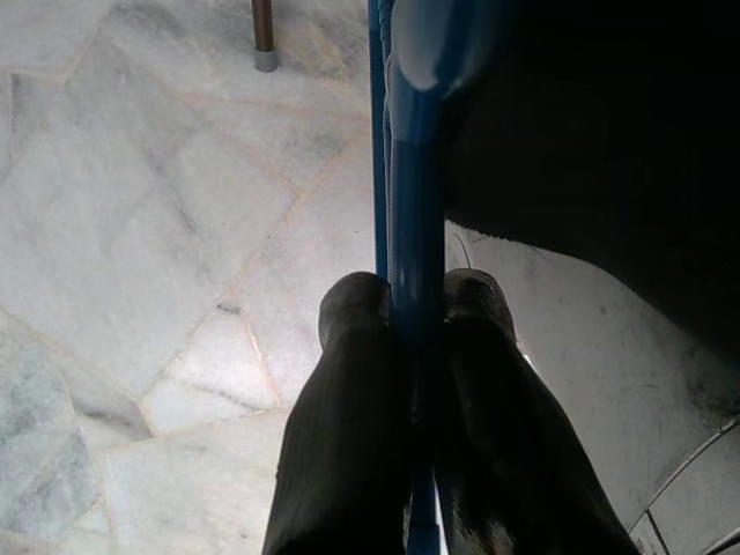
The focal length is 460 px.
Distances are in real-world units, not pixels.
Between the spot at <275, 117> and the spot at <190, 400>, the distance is 40 centimeters.
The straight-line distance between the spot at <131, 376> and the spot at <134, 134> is 32 centimeters.
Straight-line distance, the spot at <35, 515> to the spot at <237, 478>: 34 centimeters.
